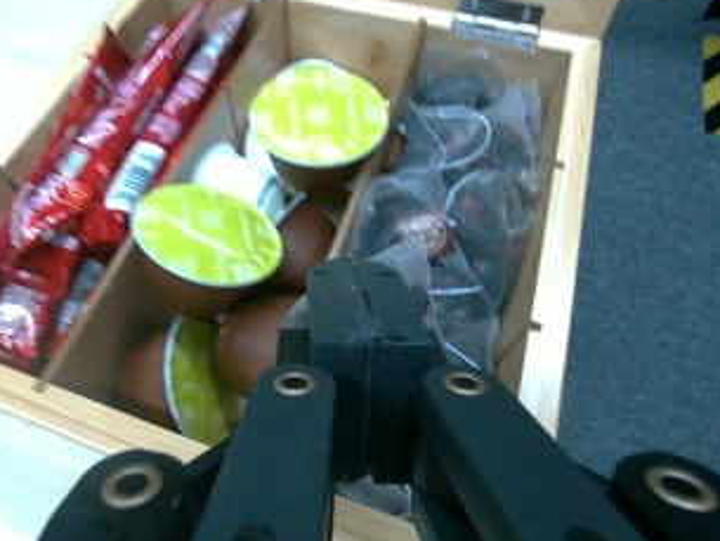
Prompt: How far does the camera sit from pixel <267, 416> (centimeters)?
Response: 6.6 cm

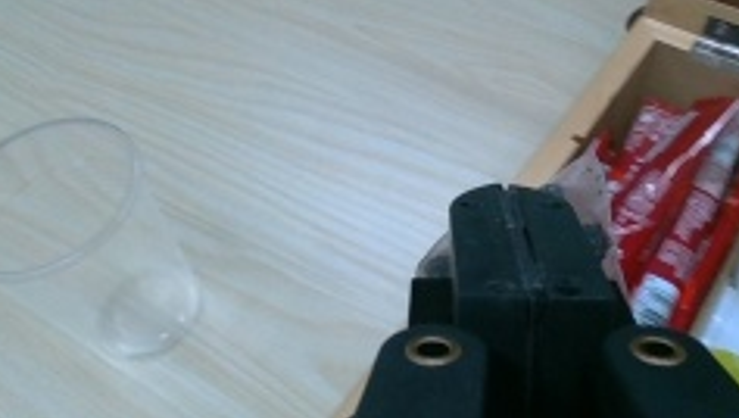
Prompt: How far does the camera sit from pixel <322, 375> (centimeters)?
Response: 29.7 cm

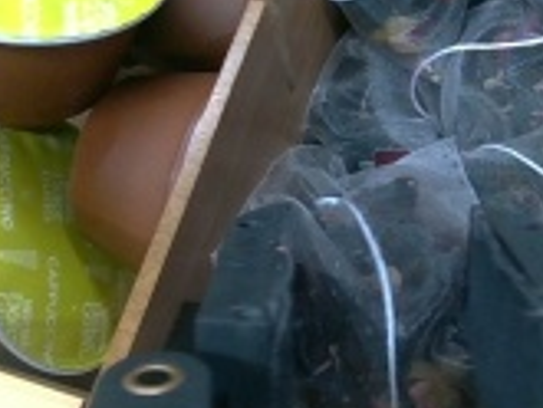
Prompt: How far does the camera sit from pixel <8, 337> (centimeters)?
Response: 12.9 cm

